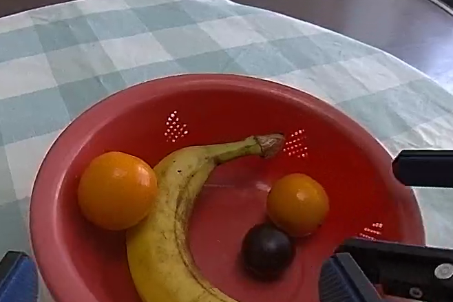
Scanning the photo from left to right, which object comes up first: the dark plum or the bigger orange @ <116, 188>?
the bigger orange
If the bigger orange @ <116, 188> should be pushed toward the banana, do the fingers go on its right or left side in the camera image?
left
To nest the dark plum onto the banana, which horizontal direction must the dark plum move as the camera sees it: right or left?
left
Sweeping your eyes across from the right edge, would the red bowl @ <67, 256> be seen before or after the midpoint?
after
